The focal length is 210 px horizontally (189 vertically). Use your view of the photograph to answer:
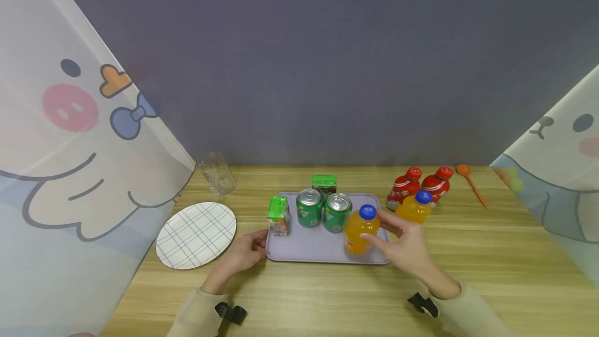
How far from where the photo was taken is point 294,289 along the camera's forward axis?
0.455 metres

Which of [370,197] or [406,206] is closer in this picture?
[406,206]

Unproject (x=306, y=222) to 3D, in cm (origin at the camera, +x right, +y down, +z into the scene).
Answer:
(1.3, 15.4, 54.1)

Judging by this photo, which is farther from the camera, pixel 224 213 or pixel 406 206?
pixel 224 213

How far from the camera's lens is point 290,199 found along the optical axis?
62.0cm

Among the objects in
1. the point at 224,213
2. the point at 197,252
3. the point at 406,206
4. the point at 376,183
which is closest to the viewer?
the point at 406,206

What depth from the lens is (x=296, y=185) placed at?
671 mm

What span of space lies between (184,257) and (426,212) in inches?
22.48

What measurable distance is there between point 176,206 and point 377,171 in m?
0.637

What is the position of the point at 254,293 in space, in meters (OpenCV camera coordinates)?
(-0.102, 0.299, 0.457)

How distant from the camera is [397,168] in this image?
71.6 cm

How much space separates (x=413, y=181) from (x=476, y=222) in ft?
0.784

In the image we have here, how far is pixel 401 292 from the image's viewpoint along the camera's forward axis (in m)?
0.431

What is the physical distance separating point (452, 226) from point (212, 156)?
0.685m

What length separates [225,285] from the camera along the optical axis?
39.7cm

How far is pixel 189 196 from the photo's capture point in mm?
650

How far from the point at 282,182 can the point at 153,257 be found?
393mm

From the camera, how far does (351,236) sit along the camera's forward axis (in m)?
0.431

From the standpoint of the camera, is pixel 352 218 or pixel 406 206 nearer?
pixel 352 218

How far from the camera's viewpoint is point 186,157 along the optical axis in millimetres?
677

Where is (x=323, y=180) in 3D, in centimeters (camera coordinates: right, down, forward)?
(5.8, 3.6, 54.1)

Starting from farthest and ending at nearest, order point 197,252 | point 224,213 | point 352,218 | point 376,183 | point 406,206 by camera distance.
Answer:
point 376,183 > point 224,213 > point 197,252 > point 406,206 > point 352,218

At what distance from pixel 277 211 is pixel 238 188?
24.8 cm
